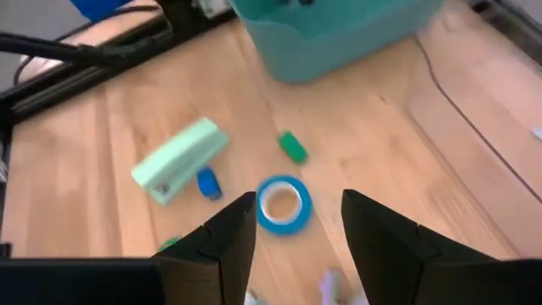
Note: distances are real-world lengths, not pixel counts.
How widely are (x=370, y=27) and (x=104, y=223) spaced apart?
0.41 m

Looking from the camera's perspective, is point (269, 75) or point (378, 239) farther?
point (269, 75)

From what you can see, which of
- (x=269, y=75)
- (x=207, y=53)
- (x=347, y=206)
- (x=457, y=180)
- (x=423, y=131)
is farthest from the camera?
(x=207, y=53)

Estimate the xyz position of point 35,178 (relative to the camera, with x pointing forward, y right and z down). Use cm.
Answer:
(41.4, -36.0, 3.6)

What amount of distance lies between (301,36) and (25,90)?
1.636ft

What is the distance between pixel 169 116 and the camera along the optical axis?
1.333 ft

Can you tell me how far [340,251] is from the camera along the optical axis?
0.918ft

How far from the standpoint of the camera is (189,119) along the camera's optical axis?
1.299 ft

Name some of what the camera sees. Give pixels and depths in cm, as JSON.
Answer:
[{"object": "blue tape", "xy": [284, 203], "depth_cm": 30.7}]

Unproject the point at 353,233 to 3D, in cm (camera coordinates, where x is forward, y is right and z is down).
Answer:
(9.3, 2.7, 2.7)

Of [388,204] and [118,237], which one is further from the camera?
[118,237]

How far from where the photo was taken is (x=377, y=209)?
85 millimetres

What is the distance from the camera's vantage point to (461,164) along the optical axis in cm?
28.7

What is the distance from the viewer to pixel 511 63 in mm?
321

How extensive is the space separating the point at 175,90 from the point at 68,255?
26.6 centimetres

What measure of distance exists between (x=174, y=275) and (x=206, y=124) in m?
0.32

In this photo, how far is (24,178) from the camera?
41.9 centimetres

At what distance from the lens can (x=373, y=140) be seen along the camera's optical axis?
12.61 inches
